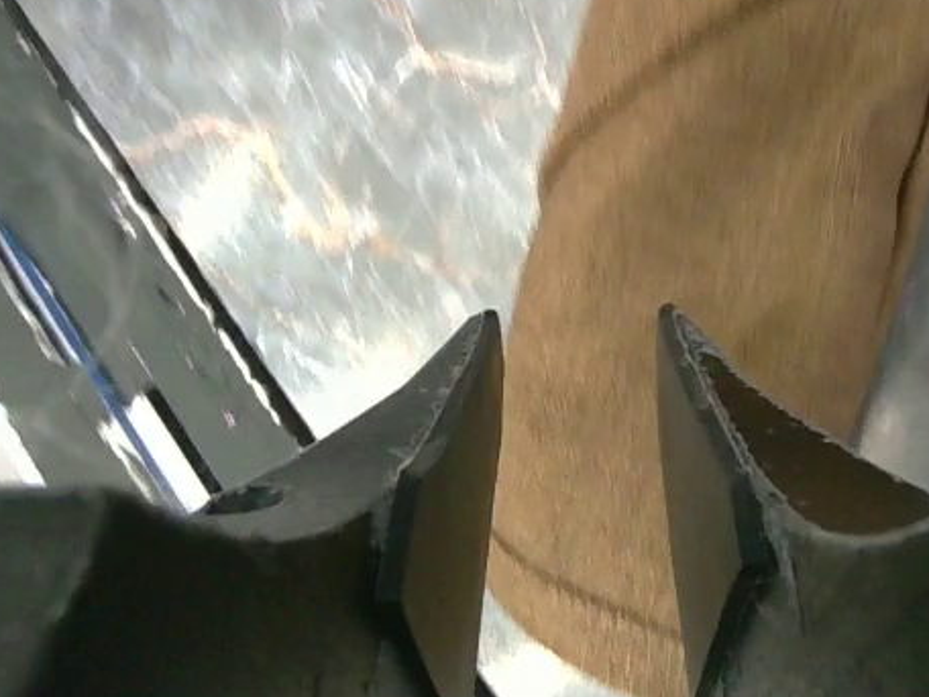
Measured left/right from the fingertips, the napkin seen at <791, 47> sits 1.5 in to the right.
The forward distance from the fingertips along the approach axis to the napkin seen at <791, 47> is 1.9 in.
